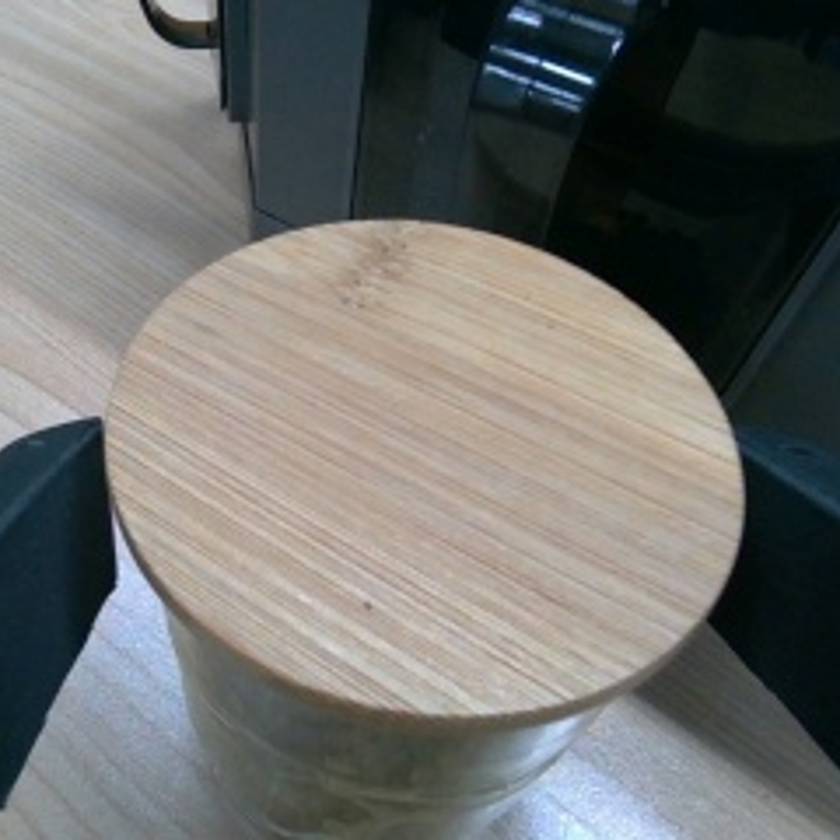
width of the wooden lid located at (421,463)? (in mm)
Approximately 55 millimetres.

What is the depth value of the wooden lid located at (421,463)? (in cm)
The wooden lid located at (421,463) sits about 6.7 centimetres away.

